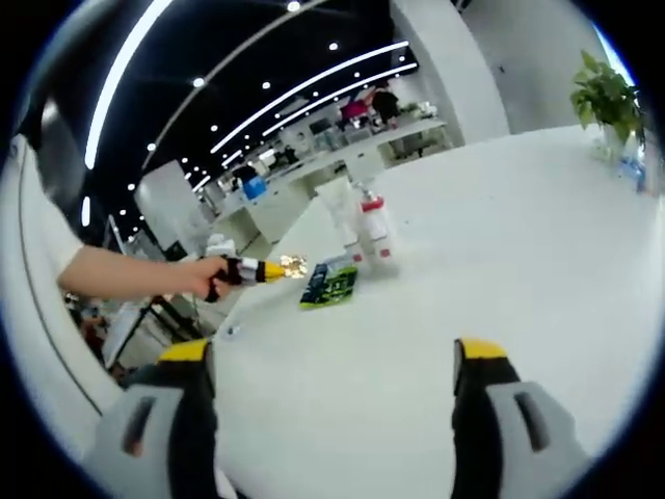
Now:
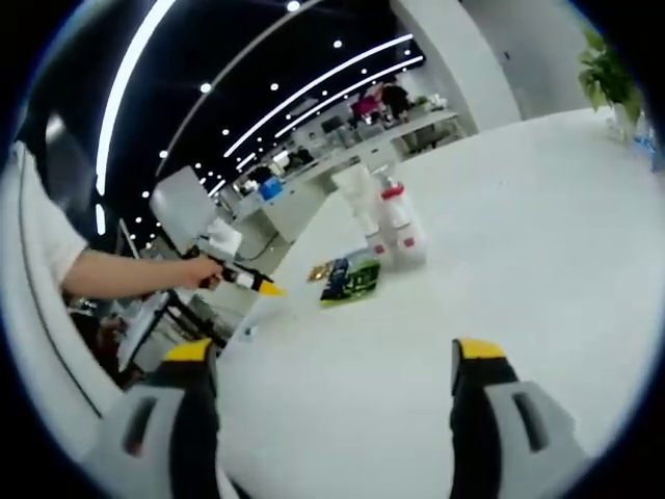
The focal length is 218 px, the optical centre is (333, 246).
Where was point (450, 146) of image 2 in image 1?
[435, 156]
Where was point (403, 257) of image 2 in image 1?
[380, 266]
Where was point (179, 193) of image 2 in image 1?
[164, 188]
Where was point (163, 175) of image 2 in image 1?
[150, 168]
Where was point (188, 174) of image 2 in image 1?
[174, 168]
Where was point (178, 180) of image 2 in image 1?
[164, 174]
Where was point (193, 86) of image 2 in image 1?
[186, 80]
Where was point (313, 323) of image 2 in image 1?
[293, 325]
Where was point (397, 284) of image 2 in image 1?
[374, 290]
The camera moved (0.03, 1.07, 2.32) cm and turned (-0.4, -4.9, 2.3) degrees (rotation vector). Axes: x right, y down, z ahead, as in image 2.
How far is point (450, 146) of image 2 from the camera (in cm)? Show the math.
Match in image 1: (435, 156)
Lens distortion: too large to triangulate
Depth ~ 78.8 cm
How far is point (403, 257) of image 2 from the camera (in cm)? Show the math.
Match in image 1: (380, 266)
Lens distortion: small
Corrected for the turn = (380, 266) rotated by (0.4, 4.9, -2.3) degrees = (401, 263)
Shift in y = 263 - 257 = 6 px, too small to triangulate
Depth ~ 34.4 cm
